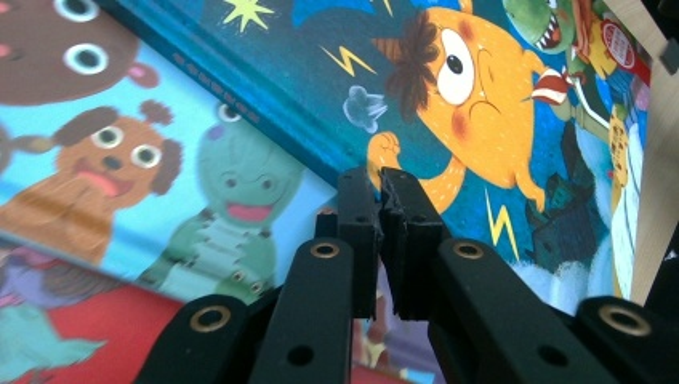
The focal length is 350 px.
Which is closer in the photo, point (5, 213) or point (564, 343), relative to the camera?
point (564, 343)

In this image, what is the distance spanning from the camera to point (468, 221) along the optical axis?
127 millimetres

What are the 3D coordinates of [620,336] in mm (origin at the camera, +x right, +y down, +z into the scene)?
(43, 22, 53)

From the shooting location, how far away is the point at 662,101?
284mm

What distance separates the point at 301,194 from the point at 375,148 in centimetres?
2.7

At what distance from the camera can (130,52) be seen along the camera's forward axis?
9.6cm

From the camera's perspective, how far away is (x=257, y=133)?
0.105 metres

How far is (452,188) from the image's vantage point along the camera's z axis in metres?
0.126

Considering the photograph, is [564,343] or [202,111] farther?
[202,111]

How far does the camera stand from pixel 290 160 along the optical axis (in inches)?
4.23

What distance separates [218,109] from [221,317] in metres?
0.065

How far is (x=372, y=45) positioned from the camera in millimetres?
122

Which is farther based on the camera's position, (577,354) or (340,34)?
(340,34)

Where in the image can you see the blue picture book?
(495, 112)

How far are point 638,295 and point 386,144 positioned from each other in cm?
20.1

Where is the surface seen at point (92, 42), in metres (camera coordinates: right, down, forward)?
(-0.066, -0.040, 0.092)

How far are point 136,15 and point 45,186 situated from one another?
0.050 metres

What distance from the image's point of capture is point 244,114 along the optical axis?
0.341ft
